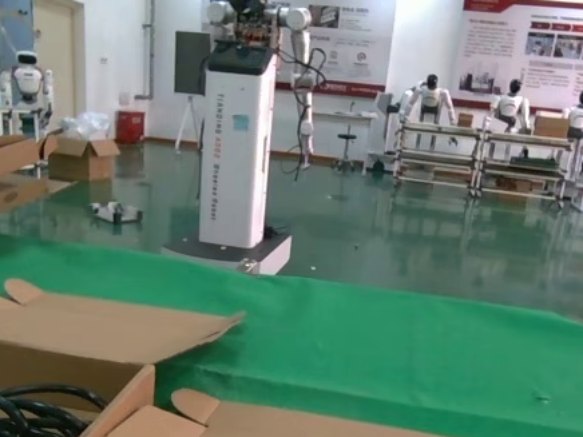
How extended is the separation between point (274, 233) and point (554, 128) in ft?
13.769

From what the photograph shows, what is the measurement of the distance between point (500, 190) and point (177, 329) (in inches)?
236.66

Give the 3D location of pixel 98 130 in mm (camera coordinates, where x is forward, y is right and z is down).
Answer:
(6117, -2175, -986)

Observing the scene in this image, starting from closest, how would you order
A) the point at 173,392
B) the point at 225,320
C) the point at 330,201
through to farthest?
the point at 173,392, the point at 225,320, the point at 330,201

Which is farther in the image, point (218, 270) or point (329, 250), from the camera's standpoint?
point (329, 250)

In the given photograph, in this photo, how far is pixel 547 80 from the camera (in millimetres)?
6065

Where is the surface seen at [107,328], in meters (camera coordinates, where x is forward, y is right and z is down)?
(0.562, -0.196, 0.118)

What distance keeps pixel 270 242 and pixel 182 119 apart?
4.882 m

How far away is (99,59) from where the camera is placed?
683.0cm

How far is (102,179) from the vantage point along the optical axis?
5.462 m

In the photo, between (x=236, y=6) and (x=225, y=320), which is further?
(x=236, y=6)

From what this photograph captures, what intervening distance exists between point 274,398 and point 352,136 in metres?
6.347

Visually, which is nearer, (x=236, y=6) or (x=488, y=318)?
(x=488, y=318)

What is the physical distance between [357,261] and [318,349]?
305.4cm

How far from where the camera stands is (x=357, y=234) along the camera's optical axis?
165.68 inches

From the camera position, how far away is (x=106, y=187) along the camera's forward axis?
515.0cm

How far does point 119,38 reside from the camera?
700.6 centimetres

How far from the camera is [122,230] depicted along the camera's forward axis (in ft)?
12.728

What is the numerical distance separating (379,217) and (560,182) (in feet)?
7.962

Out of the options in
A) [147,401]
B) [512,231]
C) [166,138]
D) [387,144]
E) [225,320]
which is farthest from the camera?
[166,138]

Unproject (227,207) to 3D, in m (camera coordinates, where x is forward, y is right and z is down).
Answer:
(2.649, -0.314, -0.049)

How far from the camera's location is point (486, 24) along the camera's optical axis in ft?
20.224

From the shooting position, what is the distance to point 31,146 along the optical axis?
34.49 inches
